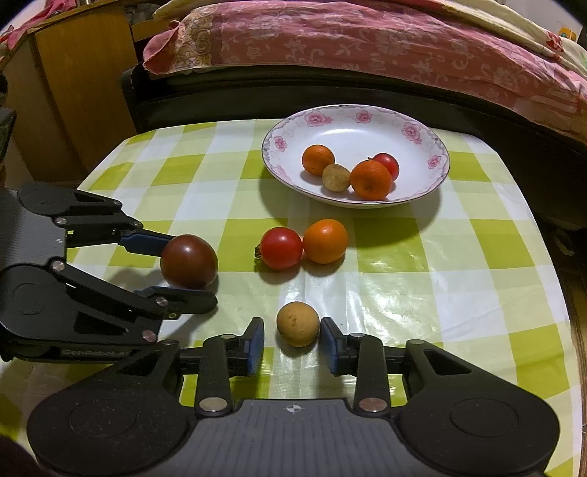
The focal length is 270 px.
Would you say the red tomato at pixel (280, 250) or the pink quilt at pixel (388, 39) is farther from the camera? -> Comparing the red tomato at pixel (280, 250) with the pink quilt at pixel (388, 39), the object at greater depth is the pink quilt.
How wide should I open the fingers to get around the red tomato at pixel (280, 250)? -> The red tomato at pixel (280, 250) measures 3.0 cm across.
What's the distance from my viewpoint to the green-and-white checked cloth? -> The distance between the camera and the green-and-white checked cloth comes out to 18.2 cm.
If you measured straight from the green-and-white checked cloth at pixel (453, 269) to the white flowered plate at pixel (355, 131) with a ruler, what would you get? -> A straight line from the green-and-white checked cloth at pixel (453, 269) to the white flowered plate at pixel (355, 131) would be 19.5 cm long.
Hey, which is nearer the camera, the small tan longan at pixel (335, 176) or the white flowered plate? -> Between the small tan longan at pixel (335, 176) and the white flowered plate, the one closer to the camera is the small tan longan.
